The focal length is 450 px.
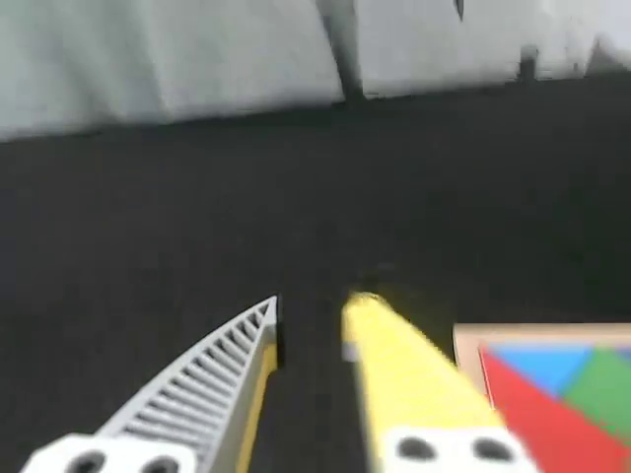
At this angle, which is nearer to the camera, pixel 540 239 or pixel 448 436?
pixel 448 436

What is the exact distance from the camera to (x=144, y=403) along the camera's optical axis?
8.6cm

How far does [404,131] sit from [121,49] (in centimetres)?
31.6

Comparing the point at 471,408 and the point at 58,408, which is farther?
the point at 58,408

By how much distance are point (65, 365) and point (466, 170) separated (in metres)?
0.268

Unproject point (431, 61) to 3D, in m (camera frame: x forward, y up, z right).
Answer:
(0.461, 0.173, 0.129)

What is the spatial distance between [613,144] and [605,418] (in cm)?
20.1

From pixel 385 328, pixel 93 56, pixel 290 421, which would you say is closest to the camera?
pixel 385 328

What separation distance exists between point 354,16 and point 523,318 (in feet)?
1.104

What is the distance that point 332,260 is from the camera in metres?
0.264

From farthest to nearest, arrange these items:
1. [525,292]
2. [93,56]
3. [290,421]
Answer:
[93,56]
[525,292]
[290,421]

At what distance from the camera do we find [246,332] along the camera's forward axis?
11.5 centimetres

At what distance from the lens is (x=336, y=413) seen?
0.649ft

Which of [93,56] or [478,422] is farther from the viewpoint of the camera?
[93,56]

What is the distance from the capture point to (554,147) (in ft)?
1.013

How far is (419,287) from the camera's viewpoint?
24.1 centimetres

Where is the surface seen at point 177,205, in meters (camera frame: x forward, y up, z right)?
(0.325, 0.018, -0.092)

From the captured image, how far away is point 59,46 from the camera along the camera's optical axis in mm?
472

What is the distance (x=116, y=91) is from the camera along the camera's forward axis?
0.503m

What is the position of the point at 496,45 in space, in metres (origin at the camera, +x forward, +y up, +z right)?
(0.445, 0.182, 0.189)

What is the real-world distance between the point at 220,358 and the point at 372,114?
12.12 inches

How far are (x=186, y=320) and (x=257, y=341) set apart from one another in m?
0.149

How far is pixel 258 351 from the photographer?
0.108 m
